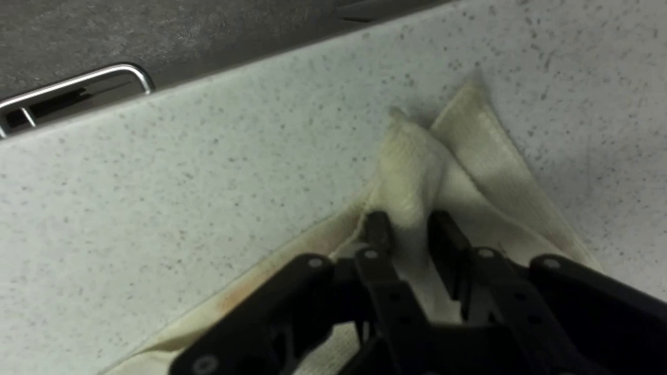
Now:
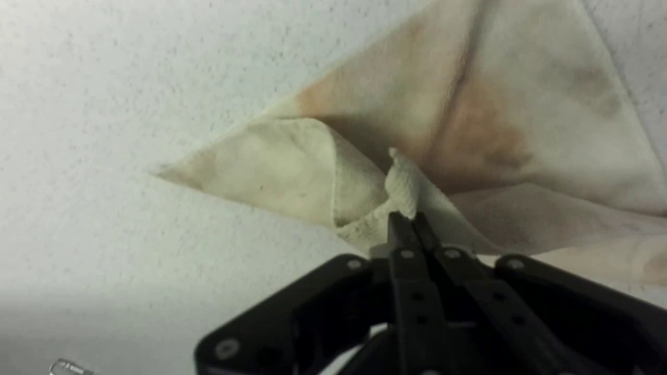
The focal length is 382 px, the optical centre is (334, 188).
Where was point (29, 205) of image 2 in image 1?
out of view
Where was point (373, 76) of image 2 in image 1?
hidden
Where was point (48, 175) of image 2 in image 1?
out of view
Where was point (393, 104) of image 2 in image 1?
hidden
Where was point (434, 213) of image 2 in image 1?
moved
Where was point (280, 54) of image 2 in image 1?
[179, 263]
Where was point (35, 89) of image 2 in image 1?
out of view
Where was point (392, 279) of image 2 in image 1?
on the gripper
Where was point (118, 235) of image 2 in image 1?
out of view
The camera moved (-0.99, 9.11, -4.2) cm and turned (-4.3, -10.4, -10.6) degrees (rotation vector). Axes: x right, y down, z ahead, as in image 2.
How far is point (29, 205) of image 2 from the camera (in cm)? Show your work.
In image 1: out of view, so can't triangulate
Depth ≈ 32.5 cm
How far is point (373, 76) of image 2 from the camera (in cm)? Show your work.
In image 1: hidden, so can't triangulate
Depth ≈ 22.7 cm
